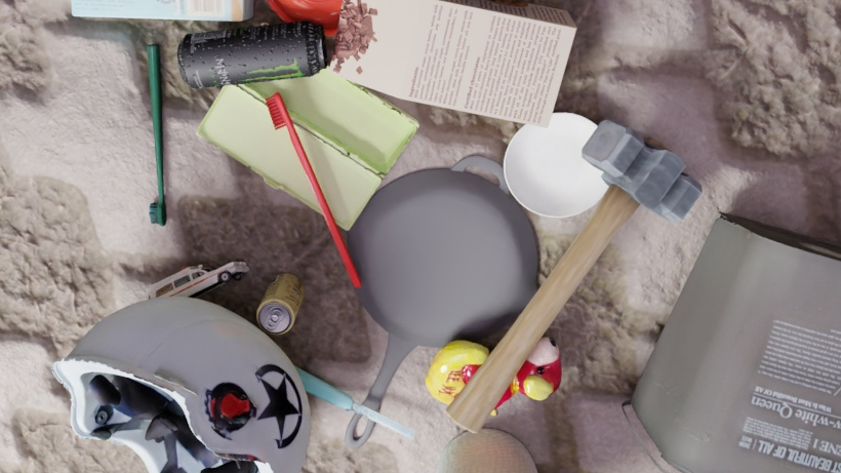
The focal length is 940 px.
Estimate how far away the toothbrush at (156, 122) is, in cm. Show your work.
Edges: (153, 43), (158, 225)
Actual span parallel to the image plane ≈ 18.6 cm
Span in the image = sqrt((158 - 153)^2 + (225 - 43)^2) = 182 px
Distance = focal length * actual span / span in the image = 940 * 18.6 / 182 = 96.1 cm
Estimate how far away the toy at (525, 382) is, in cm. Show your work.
Edges: (425, 379), (561, 374)
Actual span parallel to the image plane ≈ 13.9 cm
Span in the image = sqrt((561 - 425)^2 + (379 - 374)^2) = 136 px
Distance = focal length * actual span / span in the image = 940 * 13.9 / 136 = 96.1 cm
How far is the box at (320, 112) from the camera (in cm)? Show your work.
Edges: (215, 56), (386, 175)
Actual span parallel to the image plane ≈ 20.7 cm
Span in the image = sqrt((386 - 215)^2 + (175 - 56)^2) = 208 px
Distance = focal length * actual span / span in the image = 940 * 20.7 / 208 = 93.5 cm
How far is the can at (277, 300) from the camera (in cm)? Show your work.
Edges: (292, 273), (270, 334)
Actual span parallel to the image plane ≈ 6.6 cm
Span in the image = sqrt((292 - 270)^2 + (334 - 273)^2) = 65 px
Distance = focal length * actual span / span in the image = 940 * 6.6 / 65 = 95.4 cm
